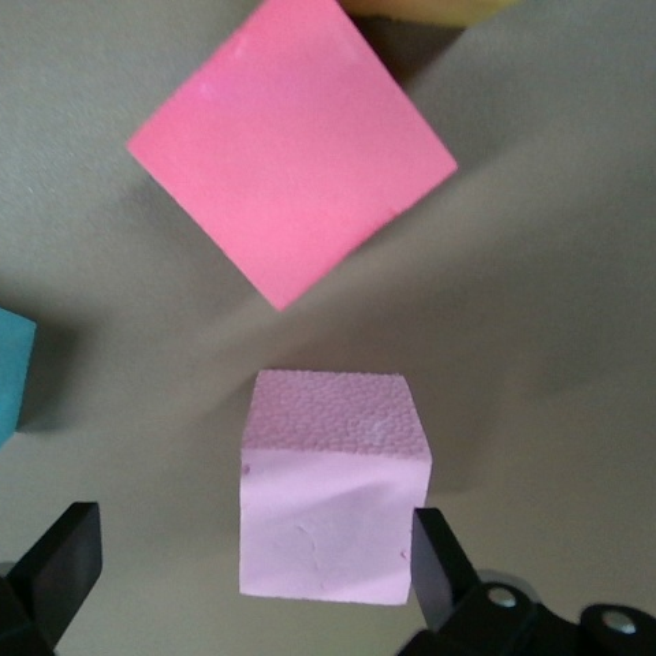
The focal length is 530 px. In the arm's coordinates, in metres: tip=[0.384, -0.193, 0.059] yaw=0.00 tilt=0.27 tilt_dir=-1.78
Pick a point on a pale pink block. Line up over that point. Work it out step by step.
Pale pink block: pixel (328, 507)
Spot straight below the gripper: (260, 513)
Error right in the picture ≈ 0.022 m
Error up in the picture ≈ 0.002 m
Picture right, in the arm's axes = (cos(yaw), sin(yaw)) = (cos(0.00), sin(0.00)) = (1.000, 0.000)
Picture up, in the arm's axes = (-sin(yaw), cos(yaw)) = (0.000, 1.000)
Move = error right × picture right + error up × picture up = 0.022 × (1.000, 0.000) + 0.002 × (0.000, 1.000) = (0.022, 0.002) m
Goal = tip + move = (0.384, -0.193) + (0.022, 0.002) = (0.406, -0.191) m
Distance to move = √(0.022² + 0.002²) = 0.022 m
Lined up before moving (within 0.02 m)? 0.022 ≥ 0.02, so no
